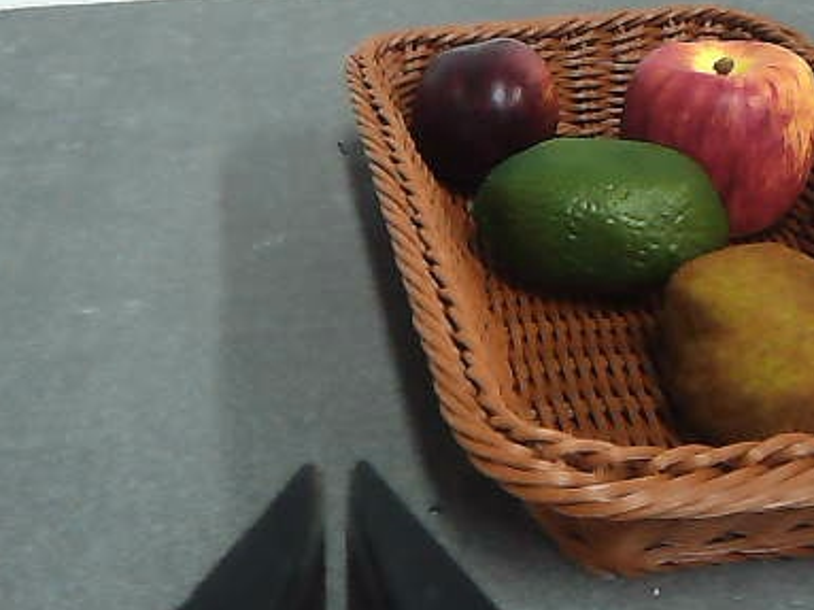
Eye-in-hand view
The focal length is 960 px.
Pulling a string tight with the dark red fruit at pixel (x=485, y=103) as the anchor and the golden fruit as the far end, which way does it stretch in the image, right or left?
right
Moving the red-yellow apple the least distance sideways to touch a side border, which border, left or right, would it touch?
right
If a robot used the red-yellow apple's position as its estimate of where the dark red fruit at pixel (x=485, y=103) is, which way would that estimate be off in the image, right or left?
right
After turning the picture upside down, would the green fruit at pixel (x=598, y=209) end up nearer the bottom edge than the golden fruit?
yes
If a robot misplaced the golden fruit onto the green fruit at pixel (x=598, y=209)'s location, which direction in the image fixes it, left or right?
right
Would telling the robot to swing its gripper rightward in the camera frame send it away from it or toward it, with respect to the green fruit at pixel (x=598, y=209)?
toward it
